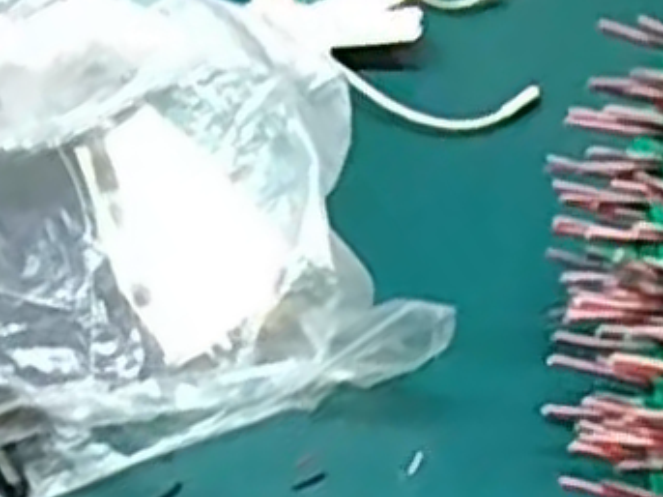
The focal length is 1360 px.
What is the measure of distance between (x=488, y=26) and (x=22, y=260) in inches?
12.51

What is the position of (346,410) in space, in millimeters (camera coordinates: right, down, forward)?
(6, 66, 551)

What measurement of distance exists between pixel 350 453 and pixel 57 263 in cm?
14.6

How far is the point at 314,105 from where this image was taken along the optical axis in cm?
59.0

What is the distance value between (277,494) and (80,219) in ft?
0.481

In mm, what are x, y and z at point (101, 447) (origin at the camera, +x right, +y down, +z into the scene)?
(-88, 76, 522)

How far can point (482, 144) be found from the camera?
0.679m

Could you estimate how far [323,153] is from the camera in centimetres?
57.4

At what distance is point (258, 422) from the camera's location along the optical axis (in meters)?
0.546

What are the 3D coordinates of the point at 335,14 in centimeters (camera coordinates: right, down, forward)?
(0.2, -12.8, 74.3)

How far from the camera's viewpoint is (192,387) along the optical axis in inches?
18.98

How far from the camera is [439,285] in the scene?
596 mm

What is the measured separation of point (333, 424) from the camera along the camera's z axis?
1.790 feet

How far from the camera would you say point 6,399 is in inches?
20.13

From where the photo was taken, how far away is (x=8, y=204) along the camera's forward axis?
58.0 cm
